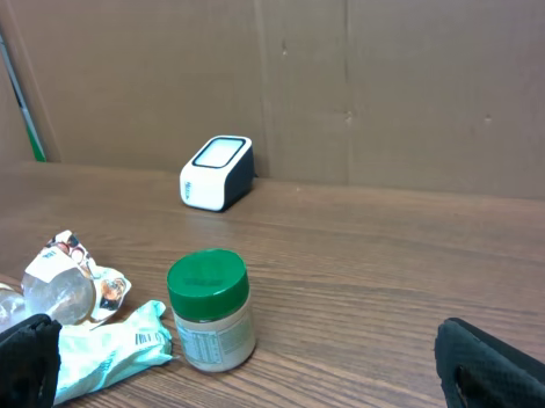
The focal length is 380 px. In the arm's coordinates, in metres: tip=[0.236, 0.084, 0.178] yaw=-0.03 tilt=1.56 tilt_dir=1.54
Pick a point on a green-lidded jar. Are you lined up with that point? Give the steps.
Green-lidded jar: at (206, 276)
Going straight down, the gripper lands: below the picture
Gap right in the picture ≈ -0.051 m
Gap up in the picture ≈ 0.177 m
Picture right, in the arm's axes = (cos(yaw), sin(yaw)) = (cos(-0.03), sin(-0.03)) = (1.000, -0.030)
Picture up, in the arm's axes = (-sin(yaw), cos(yaw)) = (0.030, 1.000)
Move = gap right · picture right + gap up · picture up = -0.051 · (1.000, -0.030) + 0.177 · (0.030, 1.000) = (-0.046, 0.179) m
Target = tip + move = (0.236, 0.084) + (-0.046, 0.179) = (0.190, 0.263) m
Length of the move = √((-0.046)² + 0.179²) = 0.185 m
Lined up (within 0.02 m)? 0.185 ≥ 0.02, so no
